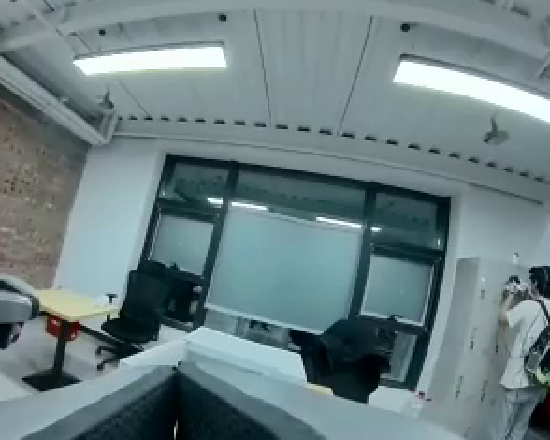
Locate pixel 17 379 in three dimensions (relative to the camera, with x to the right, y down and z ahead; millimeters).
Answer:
(-1855, 1247, 1373)

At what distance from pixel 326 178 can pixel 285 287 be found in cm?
140.6

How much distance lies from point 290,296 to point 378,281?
1020mm

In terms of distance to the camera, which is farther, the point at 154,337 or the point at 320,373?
the point at 154,337

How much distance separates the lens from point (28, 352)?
71.03 inches

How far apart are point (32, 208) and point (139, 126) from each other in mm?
1738

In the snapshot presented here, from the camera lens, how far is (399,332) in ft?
10.38

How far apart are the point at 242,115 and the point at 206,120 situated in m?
0.50

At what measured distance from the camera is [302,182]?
3629 mm

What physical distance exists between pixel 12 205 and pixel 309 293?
3.57m

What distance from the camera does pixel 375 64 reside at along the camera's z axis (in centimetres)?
203.7

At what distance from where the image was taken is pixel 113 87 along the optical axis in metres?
2.57

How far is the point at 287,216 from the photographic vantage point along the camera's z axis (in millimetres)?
3519

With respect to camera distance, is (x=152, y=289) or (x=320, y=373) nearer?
(x=320, y=373)

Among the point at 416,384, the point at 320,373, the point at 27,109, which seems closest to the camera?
the point at 320,373

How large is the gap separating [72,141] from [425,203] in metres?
4.54

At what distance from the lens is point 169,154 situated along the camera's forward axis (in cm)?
365.2

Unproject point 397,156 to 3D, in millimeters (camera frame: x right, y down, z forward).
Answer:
(1342, -677, 3136)

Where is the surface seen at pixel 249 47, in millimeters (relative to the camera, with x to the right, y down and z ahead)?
(-129, -1305, 2007)

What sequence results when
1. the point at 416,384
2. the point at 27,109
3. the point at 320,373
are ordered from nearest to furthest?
the point at 320,373 → the point at 27,109 → the point at 416,384

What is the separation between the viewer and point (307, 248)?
3428 millimetres

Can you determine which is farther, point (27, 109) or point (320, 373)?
point (27, 109)

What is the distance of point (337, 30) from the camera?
176.6cm
